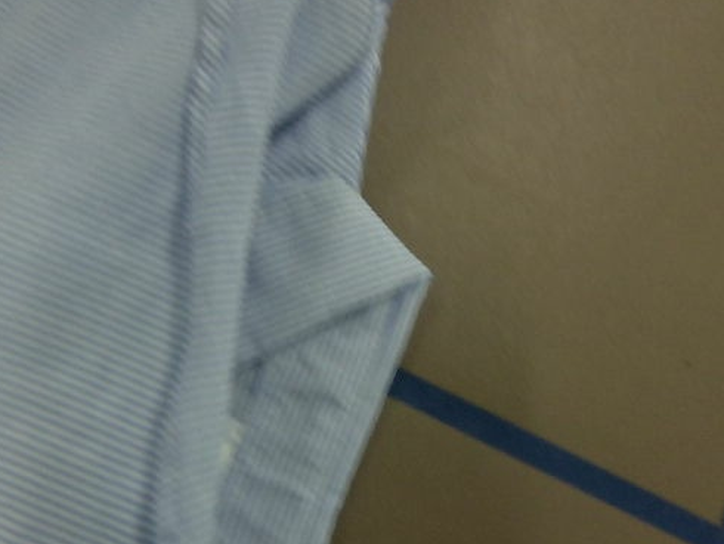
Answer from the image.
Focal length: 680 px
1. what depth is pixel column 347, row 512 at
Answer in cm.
That's 21.1 centimeters.
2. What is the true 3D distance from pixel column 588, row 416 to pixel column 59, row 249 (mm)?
Close to 179 millimeters.
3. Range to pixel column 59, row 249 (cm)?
Estimated at 19.9 centimeters.
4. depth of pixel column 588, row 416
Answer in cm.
Estimated at 23.4 centimeters.
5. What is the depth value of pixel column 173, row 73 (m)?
Somewhere near 0.219 meters.
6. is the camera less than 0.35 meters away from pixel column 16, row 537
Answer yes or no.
yes
